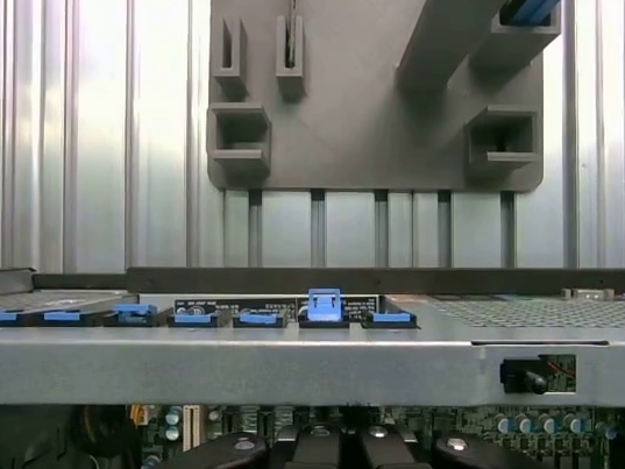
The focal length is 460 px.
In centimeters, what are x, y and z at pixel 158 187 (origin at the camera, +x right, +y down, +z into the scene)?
(-9.7, -2.9, 29.3)

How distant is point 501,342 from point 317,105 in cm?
20.8

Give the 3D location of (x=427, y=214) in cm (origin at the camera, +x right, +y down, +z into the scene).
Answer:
(7.3, -1.2, 29.0)

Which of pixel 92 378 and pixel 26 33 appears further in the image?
pixel 26 33

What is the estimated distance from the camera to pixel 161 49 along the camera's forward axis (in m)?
0.298

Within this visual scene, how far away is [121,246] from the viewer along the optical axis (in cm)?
29.1

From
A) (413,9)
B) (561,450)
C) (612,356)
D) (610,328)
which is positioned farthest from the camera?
(413,9)

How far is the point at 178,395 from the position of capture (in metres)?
0.117

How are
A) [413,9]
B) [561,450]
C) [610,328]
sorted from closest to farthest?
1. [610,328]
2. [561,450]
3. [413,9]

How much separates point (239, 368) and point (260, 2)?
250mm

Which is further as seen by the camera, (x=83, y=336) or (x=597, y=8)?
(x=597, y=8)

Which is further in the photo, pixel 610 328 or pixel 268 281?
pixel 268 281

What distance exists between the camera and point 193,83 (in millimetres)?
296

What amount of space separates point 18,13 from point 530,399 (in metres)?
0.359

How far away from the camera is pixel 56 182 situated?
29.3cm

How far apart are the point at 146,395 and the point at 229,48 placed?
216mm

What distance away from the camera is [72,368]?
0.388ft

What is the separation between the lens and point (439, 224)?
0.290 meters

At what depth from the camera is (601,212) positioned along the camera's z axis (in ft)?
0.939

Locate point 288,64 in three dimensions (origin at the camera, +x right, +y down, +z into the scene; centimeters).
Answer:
(-1.4, -9.9, 27.0)

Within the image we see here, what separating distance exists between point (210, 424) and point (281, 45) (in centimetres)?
22.3

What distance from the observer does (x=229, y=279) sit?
27.3cm

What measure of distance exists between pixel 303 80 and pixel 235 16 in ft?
0.178
